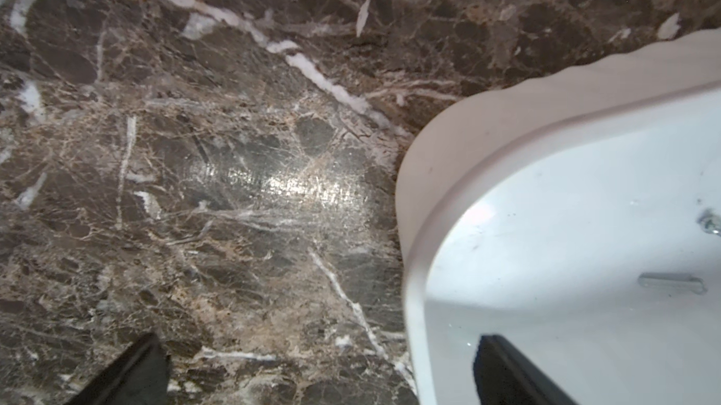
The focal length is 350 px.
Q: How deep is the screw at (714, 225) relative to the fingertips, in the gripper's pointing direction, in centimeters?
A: 7.7
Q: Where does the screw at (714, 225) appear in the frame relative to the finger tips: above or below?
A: above
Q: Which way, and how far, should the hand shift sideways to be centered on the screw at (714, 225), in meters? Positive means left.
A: -0.193
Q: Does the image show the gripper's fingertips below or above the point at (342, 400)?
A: above
